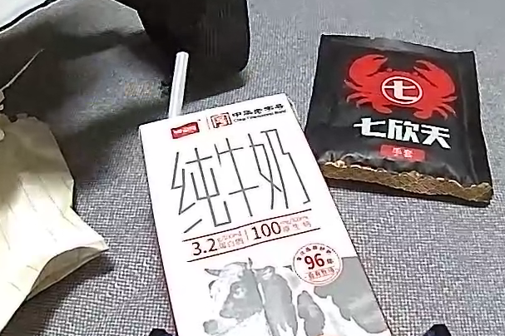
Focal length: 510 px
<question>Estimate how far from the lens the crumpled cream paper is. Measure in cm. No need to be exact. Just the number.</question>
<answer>15</answer>
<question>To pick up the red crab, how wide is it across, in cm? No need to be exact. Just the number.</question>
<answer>7</answer>
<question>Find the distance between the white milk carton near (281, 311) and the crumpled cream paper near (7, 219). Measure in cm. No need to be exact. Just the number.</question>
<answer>10</answer>
